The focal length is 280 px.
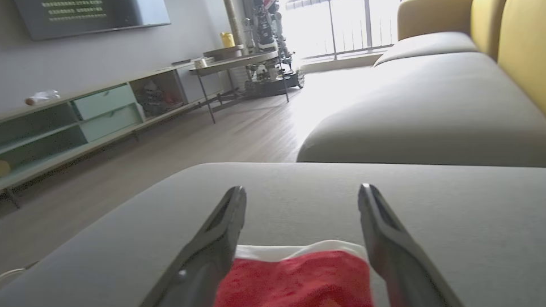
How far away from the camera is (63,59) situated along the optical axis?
1.943 m

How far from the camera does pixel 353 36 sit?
2.882 m

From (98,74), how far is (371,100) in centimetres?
208.8

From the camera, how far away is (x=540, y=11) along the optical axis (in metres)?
0.640

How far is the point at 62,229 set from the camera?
1333mm

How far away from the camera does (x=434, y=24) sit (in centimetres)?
182.2

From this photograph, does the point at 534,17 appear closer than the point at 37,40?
Yes

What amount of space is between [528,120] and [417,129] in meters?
0.202

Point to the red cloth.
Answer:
(297, 299)

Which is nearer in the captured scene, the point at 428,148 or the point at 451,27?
the point at 428,148

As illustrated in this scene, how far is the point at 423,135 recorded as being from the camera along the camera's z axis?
0.545 meters

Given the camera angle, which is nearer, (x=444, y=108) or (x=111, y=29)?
(x=444, y=108)

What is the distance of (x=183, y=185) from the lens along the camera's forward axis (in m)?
0.544

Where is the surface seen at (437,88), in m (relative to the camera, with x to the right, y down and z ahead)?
(0.453, -0.179, 0.728)

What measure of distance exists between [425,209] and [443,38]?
1614 mm

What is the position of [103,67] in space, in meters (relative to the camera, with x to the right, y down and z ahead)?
(-1.248, -0.636, 2.131)

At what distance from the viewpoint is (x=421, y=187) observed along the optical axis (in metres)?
0.337

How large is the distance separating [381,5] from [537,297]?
304.4cm
